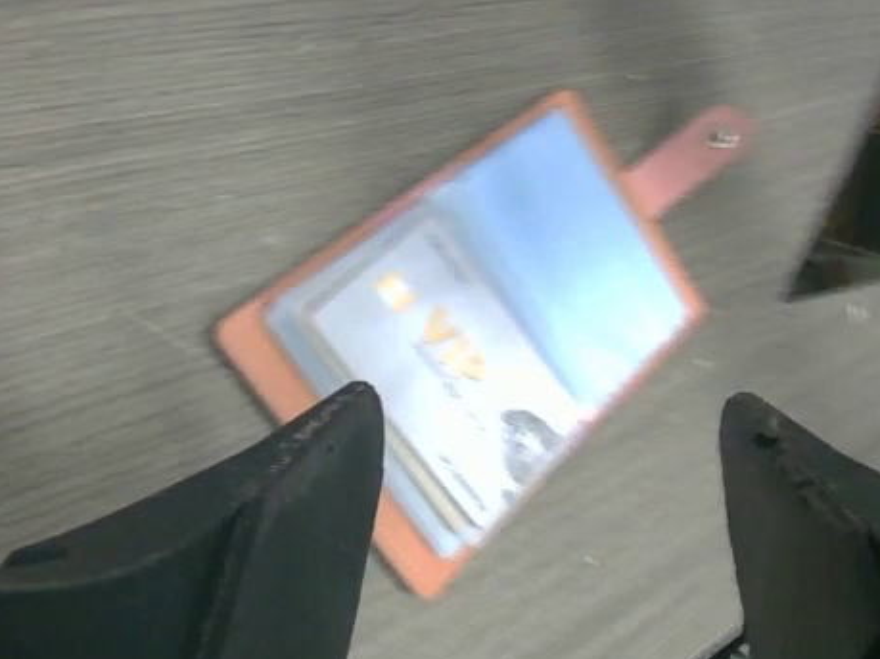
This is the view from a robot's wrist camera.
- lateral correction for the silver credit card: left
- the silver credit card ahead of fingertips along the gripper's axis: 7.5 cm
